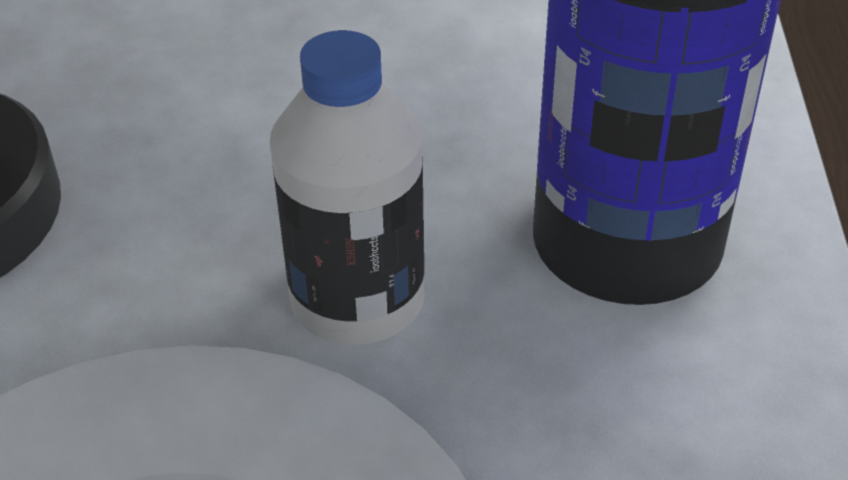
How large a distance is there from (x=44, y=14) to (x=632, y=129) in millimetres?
382

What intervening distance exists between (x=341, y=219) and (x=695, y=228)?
150mm

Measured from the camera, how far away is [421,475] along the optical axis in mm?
474

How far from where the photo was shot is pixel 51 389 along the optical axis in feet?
1.65

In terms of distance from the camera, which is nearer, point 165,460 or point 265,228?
point 165,460

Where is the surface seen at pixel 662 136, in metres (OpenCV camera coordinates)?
(0.091, -0.040, 0.486)

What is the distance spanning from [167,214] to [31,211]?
0.207 ft

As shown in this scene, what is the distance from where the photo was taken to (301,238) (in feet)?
1.65

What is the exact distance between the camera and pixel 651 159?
49.5 cm

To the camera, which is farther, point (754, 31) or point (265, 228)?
point (265, 228)

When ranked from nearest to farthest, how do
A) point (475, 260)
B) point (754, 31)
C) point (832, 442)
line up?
point (754, 31) → point (832, 442) → point (475, 260)

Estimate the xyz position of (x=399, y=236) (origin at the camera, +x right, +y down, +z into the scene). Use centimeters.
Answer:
(-1.0, -0.1, 50.5)

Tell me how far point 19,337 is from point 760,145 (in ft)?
1.19

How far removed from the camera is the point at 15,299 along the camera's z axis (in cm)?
56.1

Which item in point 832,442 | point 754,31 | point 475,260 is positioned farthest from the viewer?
point 475,260

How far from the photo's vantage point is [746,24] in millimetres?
458

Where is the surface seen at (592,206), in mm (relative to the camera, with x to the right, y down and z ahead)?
(69, -14, 522)

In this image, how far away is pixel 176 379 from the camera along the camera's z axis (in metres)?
0.51

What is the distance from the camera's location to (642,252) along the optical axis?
0.53 m

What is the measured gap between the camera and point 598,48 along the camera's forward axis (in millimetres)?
469

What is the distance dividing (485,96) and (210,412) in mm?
242

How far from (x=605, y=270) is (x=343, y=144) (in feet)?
0.45
